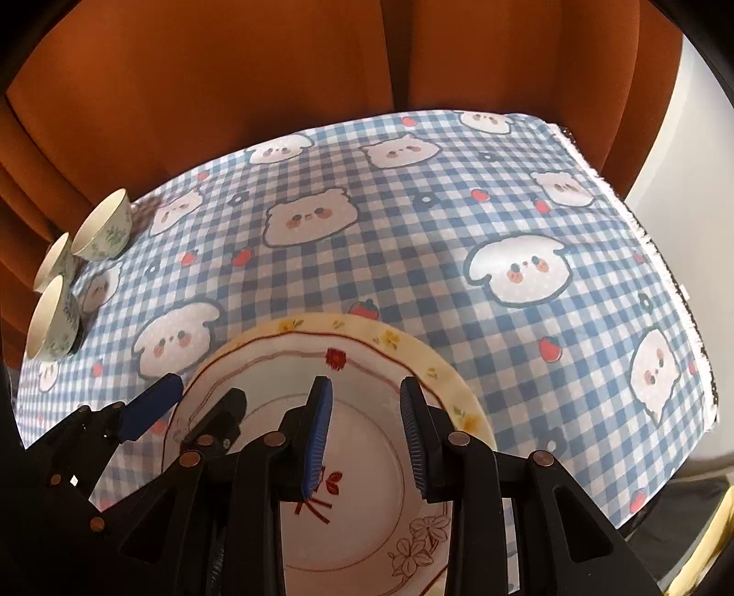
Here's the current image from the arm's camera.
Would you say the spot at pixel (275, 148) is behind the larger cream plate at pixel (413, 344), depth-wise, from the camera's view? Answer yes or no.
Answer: yes
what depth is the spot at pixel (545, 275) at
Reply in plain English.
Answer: In camera coordinates, the spot at pixel (545, 275) has a depth of 8.8 inches.
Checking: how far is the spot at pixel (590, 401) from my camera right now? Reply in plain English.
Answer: The spot at pixel (590, 401) lies at roughly 6.5 inches from the camera.
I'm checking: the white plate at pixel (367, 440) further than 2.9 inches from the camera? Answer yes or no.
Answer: yes
